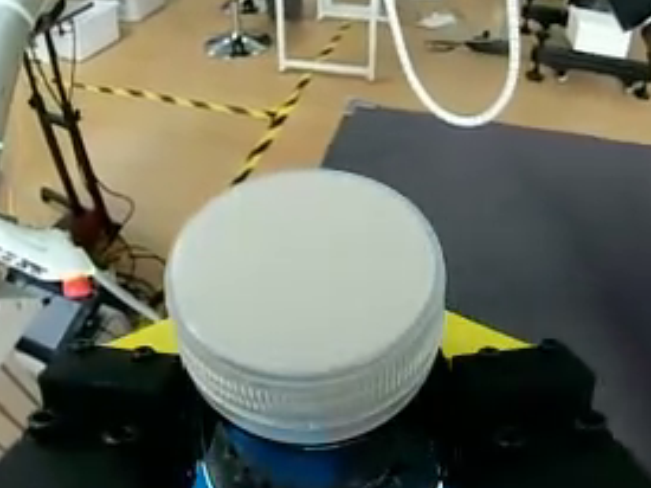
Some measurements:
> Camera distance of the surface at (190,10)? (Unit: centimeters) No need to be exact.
278
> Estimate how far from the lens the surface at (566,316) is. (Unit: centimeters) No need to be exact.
41
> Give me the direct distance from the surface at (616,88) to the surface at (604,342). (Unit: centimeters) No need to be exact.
230
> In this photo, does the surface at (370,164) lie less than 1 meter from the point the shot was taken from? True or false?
true
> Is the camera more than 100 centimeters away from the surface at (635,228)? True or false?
false
